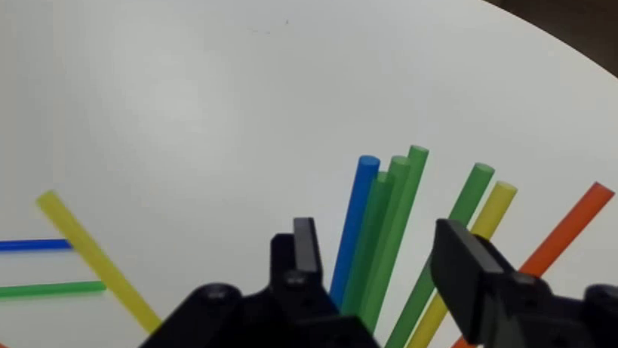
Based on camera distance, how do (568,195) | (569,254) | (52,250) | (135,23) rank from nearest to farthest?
1. (52,250)
2. (569,254)
3. (568,195)
4. (135,23)

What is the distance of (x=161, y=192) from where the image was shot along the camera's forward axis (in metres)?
0.482

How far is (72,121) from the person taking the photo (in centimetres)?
53.3

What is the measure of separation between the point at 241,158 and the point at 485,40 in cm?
39.1

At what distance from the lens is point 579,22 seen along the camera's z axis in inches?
66.75

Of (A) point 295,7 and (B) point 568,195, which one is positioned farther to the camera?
(A) point 295,7

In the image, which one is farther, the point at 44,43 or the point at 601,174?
the point at 44,43

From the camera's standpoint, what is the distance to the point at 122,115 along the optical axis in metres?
0.548

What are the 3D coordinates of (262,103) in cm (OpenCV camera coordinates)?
(-5.3, -7.9, 58.3)

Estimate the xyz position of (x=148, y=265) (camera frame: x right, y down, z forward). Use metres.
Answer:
(-0.136, 0.077, 0.427)

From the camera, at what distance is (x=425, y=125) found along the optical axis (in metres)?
0.583

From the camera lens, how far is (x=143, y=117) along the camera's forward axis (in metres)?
0.549

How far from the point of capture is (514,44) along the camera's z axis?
711mm

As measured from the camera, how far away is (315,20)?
0.708m

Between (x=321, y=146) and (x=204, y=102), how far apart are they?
0.144 metres

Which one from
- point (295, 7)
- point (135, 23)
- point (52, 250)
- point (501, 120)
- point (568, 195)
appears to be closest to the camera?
point (52, 250)

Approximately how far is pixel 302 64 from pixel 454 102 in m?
0.185

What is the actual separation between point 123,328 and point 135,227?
0.319ft

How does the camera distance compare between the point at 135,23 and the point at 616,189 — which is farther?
the point at 135,23

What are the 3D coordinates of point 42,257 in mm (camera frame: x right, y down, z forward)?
(-226, 70, 422)

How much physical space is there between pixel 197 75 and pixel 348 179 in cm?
22.8

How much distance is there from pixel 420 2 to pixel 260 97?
319 mm

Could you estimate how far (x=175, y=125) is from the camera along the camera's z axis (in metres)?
0.545
